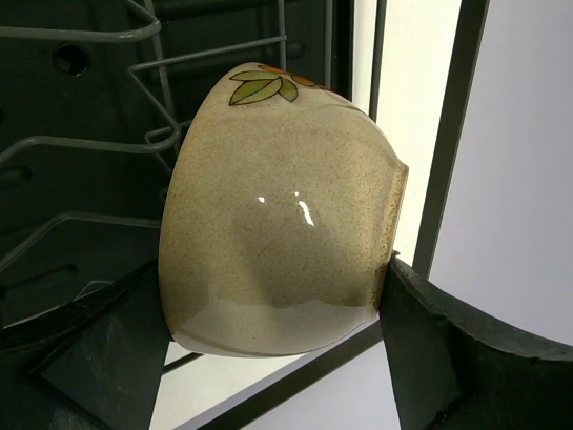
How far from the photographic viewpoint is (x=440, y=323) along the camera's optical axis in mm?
85

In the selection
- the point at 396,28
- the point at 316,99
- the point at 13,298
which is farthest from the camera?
the point at 396,28

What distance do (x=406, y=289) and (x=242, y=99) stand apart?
7.3 cm

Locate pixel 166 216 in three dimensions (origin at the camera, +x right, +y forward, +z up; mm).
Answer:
(-34, 117, 0)

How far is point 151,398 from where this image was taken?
122 millimetres

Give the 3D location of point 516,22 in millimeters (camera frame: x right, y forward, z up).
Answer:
(174, 305, 145)

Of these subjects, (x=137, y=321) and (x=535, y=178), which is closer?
(x=137, y=321)

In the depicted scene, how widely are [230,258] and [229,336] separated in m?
0.026

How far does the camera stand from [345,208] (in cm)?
11.8

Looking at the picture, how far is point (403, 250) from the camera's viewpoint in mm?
438

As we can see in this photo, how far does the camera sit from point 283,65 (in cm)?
20.7

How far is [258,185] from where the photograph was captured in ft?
0.378

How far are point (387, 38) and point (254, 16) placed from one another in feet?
0.442

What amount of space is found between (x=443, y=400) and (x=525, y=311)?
0.375 m

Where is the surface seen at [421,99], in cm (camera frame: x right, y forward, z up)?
(11.1, 33.8, 9.6)

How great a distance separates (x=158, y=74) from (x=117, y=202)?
0.229 ft

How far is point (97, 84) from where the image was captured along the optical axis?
185 mm

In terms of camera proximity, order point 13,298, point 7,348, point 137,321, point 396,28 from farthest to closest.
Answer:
point 396,28 > point 13,298 > point 137,321 > point 7,348

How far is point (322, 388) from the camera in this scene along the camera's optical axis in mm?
472

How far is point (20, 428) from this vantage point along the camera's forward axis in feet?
0.218

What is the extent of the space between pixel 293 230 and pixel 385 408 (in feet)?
1.344

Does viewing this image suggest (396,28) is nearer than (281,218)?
No

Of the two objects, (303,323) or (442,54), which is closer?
(303,323)
